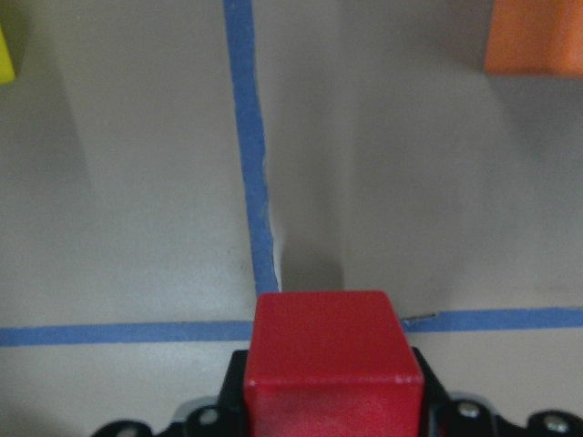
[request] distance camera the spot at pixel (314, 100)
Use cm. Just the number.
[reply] 15.4
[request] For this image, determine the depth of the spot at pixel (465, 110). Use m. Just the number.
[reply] 0.151
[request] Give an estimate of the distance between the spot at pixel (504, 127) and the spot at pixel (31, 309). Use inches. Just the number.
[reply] 8.4
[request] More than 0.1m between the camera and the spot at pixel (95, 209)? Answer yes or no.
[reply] Yes.
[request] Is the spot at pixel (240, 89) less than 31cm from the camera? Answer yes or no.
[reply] Yes.
